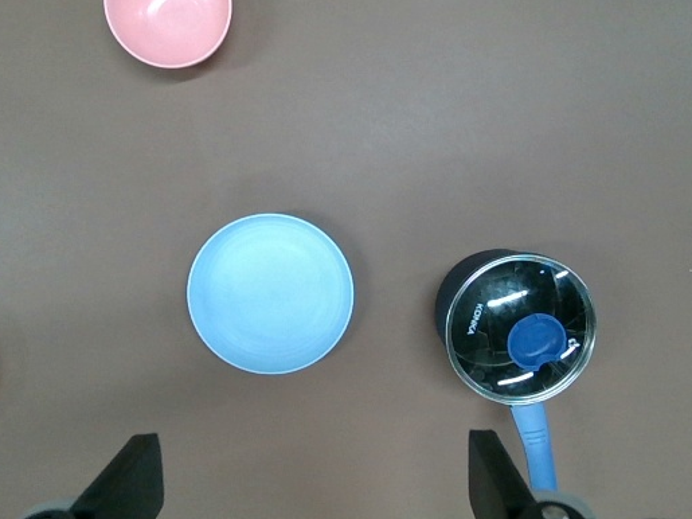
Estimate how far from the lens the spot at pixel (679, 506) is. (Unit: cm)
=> 69.5 cm
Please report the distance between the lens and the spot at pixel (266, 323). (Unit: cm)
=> 65.6 cm
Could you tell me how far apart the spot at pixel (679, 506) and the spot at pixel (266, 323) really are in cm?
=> 60.5 cm
